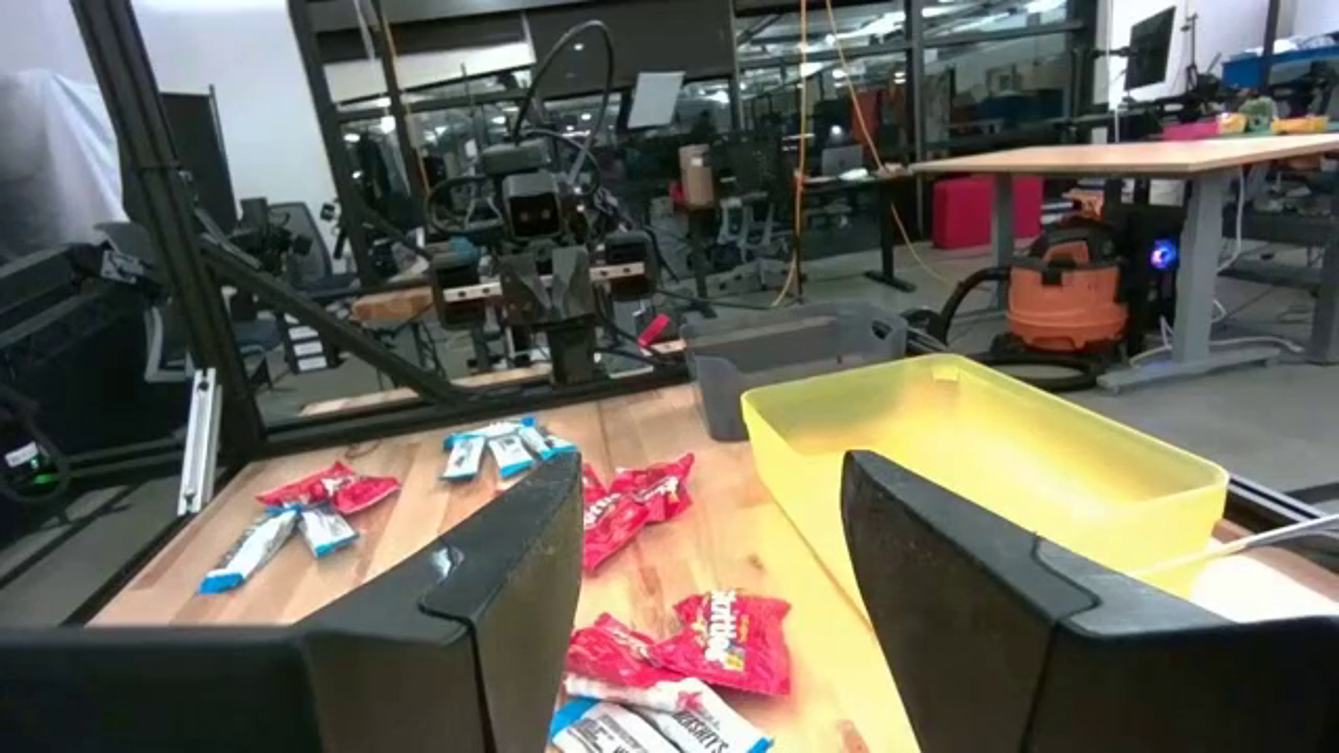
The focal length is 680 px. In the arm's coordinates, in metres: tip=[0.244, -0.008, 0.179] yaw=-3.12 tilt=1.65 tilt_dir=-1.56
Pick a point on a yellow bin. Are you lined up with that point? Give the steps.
Yellow bin: pixel (1091, 482)
Where the gripper would land, going straight down: below the image
Error right in the image ≈ 0.241 m
Error up in the image ≈ 0.292 m
Image right, in the arm's axes = (cos(yaw), sin(yaw)) = (cos(-3.12), sin(-3.12)) = (-1.000, -0.022)
Image up, in the arm's axes = (-sin(yaw), cos(yaw)) = (0.022, -1.000)
Move = error right · image right + error up · image up = 0.241 · (-1.000, -0.022) + 0.292 · (0.022, -1.000) = (-0.235, -0.297) m
New position = tip + move = (0.244, -0.008) + (-0.235, -0.297) = (0.009, -0.305) m
Length of the move = √((-0.235)² + (-0.297)²) = 0.379 m
Lined up (within 0.02 m)? 0.379 ≥ 0.02, so no
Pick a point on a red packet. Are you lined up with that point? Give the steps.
Red packet: pixel (727, 649)
Where the gripper would land, going straight down: below the image
Error right in the image ≈ -0.001 m
Error up in the image ≈ 0.183 m
Image right, in the arm's axes = (cos(yaw), sin(yaw)) = (cos(-3.12), sin(-3.12)) = (-1.000, -0.022)
Image up, in the arm's axes = (-sin(yaw), cos(yaw)) = (0.022, -1.000)
Move = error right · image right + error up · image up = -0.001 · (-1.000, -0.022) + 0.183 · (0.022, -1.000) = (0.005, -0.183) m
New position = tip + move = (0.244, -0.008) + (0.005, -0.183) = (0.249, -0.191) m
Length of the move = √(0.005² + (-0.183)²) = 0.183 m
Lined up (within 0.02 m)? 0.183 ≥ 0.02, so no
